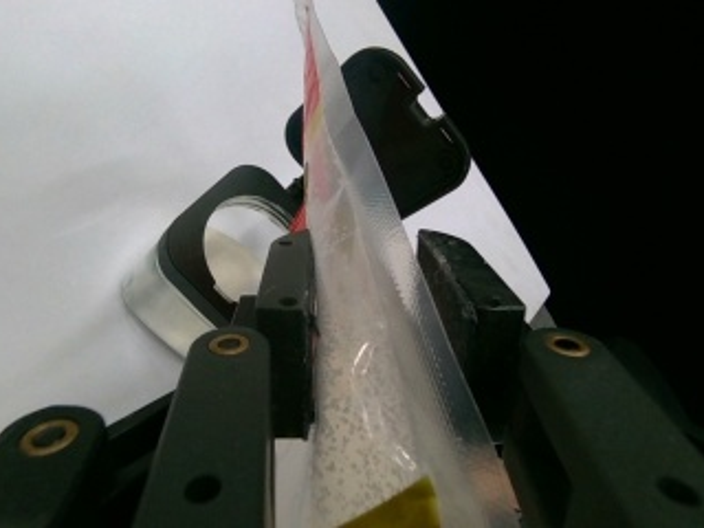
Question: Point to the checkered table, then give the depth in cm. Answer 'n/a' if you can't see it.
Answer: n/a

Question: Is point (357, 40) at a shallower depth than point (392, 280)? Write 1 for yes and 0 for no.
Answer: 0

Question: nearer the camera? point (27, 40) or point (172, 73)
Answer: Point (27, 40).

